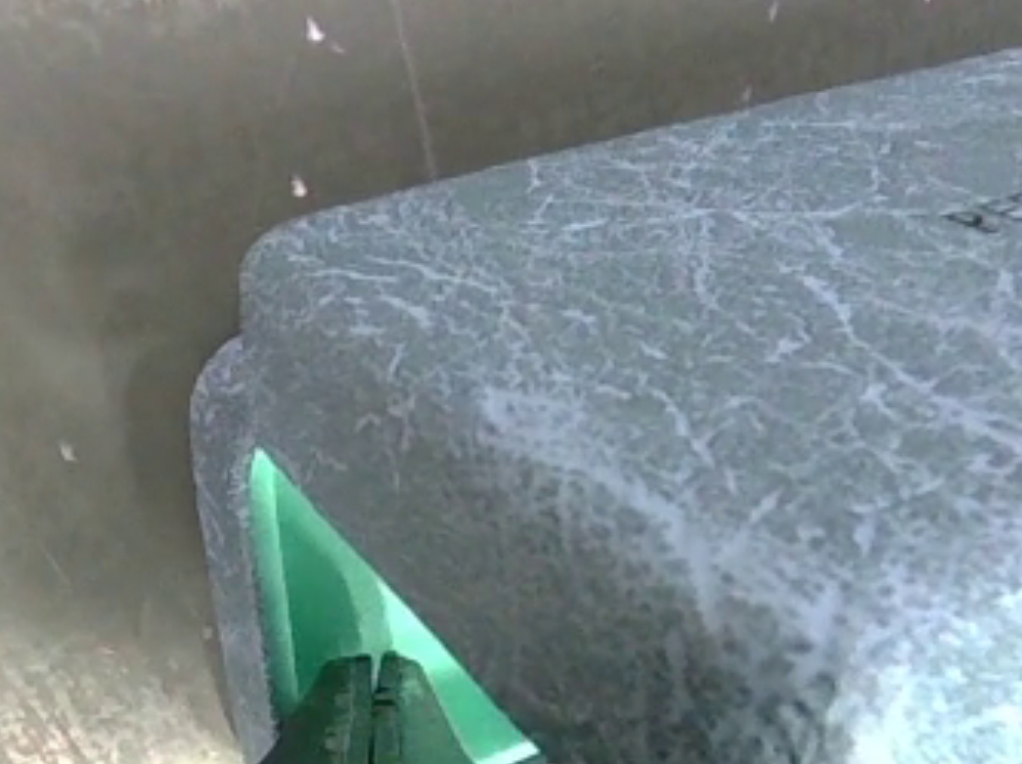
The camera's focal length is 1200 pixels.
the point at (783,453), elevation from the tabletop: 6.4cm
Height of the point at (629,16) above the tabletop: 0.0cm
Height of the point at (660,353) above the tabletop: 5.0cm
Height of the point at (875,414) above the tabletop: 6.4cm
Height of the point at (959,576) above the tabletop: 7.7cm
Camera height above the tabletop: 10.7cm
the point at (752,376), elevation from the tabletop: 5.6cm
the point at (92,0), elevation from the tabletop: 0.0cm
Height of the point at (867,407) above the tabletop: 6.3cm
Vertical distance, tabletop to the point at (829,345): 5.6cm
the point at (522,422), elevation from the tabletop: 5.1cm
